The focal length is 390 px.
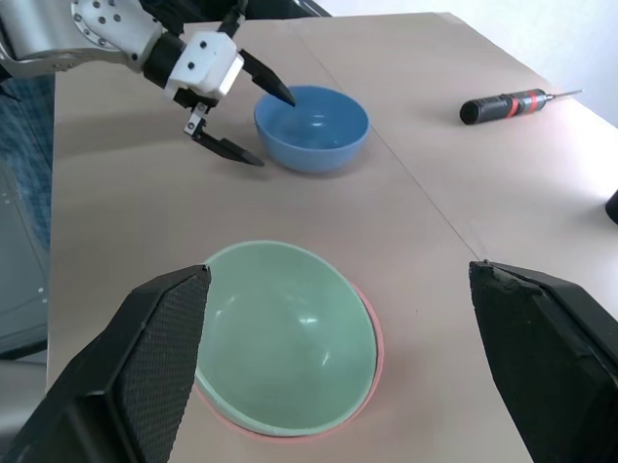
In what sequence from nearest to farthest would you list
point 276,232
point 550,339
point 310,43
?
point 550,339, point 276,232, point 310,43

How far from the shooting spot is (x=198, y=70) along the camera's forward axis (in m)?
0.31

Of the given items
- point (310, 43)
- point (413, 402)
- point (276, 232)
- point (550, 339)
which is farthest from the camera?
point (310, 43)

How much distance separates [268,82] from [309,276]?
0.21 m

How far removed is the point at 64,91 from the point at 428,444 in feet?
1.83

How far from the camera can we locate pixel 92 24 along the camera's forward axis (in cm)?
30.9

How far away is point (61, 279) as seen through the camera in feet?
1.06

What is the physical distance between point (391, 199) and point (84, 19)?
1.083ft

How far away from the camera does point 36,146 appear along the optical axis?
30.46 inches

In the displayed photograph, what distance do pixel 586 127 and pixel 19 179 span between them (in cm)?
108.1

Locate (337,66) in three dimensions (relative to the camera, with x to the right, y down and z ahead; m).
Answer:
(0.045, -0.263, 0.612)

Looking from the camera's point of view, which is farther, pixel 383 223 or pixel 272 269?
pixel 383 223

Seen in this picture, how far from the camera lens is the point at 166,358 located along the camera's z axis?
0.07 meters

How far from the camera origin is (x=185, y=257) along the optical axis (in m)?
0.35

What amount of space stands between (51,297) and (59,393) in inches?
12.31

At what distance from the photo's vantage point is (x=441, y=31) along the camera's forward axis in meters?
0.78

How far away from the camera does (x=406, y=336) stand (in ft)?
1.06

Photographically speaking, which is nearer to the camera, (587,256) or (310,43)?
(587,256)

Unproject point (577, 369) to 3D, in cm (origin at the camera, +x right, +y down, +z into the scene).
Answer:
(4.3, 2.2, 6.2)

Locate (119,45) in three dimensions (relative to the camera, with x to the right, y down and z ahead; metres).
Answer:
(-0.160, -0.158, 0.320)

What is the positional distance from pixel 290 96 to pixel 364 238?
0.18m

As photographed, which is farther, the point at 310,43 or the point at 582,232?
the point at 310,43

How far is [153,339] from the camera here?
0.222 ft
